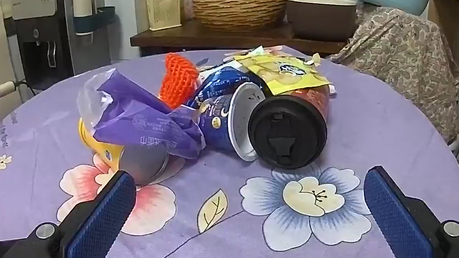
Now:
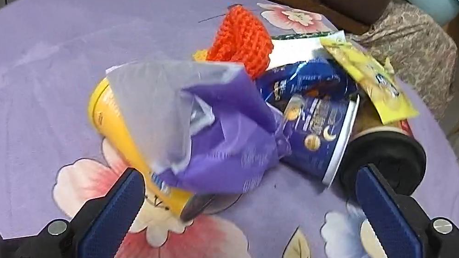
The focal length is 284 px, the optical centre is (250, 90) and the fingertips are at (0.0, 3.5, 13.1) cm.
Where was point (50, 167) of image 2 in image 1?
[59, 172]
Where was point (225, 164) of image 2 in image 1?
[120, 123]
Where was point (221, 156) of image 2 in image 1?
[117, 119]
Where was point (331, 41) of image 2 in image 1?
[247, 56]
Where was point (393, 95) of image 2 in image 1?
[294, 75]
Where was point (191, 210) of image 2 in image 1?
[142, 182]
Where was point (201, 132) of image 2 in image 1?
[108, 109]
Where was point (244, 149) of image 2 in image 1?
[134, 116]
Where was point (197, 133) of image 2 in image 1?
[106, 109]
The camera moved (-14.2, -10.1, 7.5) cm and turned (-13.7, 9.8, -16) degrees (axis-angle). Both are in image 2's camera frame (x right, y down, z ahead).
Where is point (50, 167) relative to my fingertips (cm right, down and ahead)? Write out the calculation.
Same point in image 1: (59, 172)
Lens distortion: too large to triangulate
Estimated depth ≈ 18.0 cm
Right of the camera ≈ -16.1 cm
Down from the camera ≈ 6.2 cm
From the fingertips = (right, down, depth) - fingertips = (-16.1, 6.2, 18.0) - (0.0, 3.5, 13.1) = (-16.1, 2.7, 4.9) cm
Between the fingers? no
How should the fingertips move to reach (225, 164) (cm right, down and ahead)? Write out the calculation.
Same point in image 1: (120, 123)
Lens distortion: too large to triangulate
Estimated depth ≈ 14.0 cm
Right of the camera = (x - centre x) * depth / focal length = (225 - 250) * 14.0 / 284 = -1.2 cm
Down from the camera = (y - centre y) * depth / focal length = (164 - 90) * 14.0 / 284 = 3.6 cm
From the fingertips = (right, down, depth) - fingertips = (-1.2, 3.6, 14.0) - (0.0, 3.5, 13.1) = (-1.2, 0.1, 0.9) cm
Between the fingers? maybe
